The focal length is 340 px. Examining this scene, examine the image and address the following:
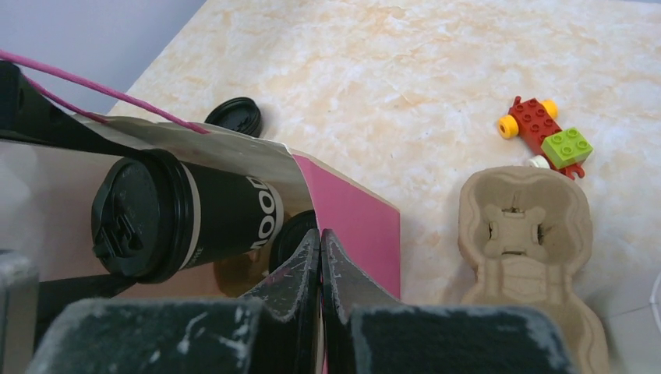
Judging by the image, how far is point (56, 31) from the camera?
0.615 meters

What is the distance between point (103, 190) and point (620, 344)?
15.13 inches

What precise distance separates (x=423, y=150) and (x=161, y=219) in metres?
0.339

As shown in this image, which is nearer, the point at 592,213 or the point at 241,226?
the point at 241,226

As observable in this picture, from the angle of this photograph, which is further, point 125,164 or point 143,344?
point 125,164

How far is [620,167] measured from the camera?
0.368 m

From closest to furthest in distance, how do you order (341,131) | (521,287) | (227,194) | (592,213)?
(227,194)
(521,287)
(592,213)
(341,131)

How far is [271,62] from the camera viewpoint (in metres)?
0.609

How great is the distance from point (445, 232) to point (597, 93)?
10.28 inches

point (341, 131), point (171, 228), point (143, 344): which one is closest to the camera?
point (143, 344)

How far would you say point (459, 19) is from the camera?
0.532m

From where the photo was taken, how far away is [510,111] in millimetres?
407

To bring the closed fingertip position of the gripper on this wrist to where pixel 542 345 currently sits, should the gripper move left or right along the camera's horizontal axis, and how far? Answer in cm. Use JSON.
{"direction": "right", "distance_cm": 2.4}

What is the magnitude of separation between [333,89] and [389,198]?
8.48 inches

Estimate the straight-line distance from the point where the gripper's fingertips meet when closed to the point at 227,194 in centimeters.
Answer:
11.7

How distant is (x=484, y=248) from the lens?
0.330 metres

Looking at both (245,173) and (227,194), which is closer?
(227,194)

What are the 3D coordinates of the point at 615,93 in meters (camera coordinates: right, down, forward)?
(0.348, -0.117, 0.407)

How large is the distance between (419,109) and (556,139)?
17.6 cm

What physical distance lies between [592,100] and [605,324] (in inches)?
11.17

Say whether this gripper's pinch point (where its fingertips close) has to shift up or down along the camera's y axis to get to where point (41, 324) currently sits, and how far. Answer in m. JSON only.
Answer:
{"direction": "down", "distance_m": 0.039}

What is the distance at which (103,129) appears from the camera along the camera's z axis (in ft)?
0.618

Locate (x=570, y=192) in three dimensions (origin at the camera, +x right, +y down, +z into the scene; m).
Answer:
(0.218, 0.003, 0.303)

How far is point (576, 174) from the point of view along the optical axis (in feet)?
1.238

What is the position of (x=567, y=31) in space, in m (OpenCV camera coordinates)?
(0.331, -0.221, 0.466)

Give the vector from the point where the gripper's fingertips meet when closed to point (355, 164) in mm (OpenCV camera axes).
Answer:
(37, -55, 316)

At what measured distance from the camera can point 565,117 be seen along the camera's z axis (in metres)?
0.412
